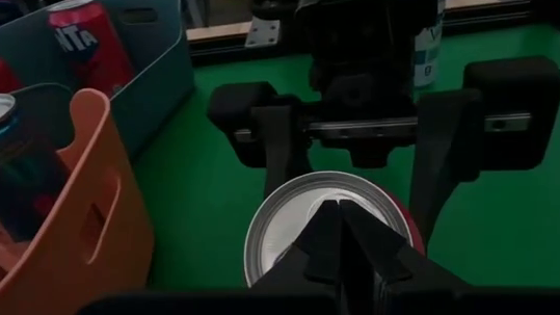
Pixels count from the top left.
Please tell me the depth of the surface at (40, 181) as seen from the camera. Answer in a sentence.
That's 19.9 centimeters.

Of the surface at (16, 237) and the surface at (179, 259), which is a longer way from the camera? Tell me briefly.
The surface at (179, 259), by depth.

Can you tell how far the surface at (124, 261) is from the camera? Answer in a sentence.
The surface at (124, 261) sits about 20.5 centimeters away.

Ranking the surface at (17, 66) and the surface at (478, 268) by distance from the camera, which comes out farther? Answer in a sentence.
I'd go with the surface at (17, 66).

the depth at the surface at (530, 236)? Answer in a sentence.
That's 22.1 centimeters.

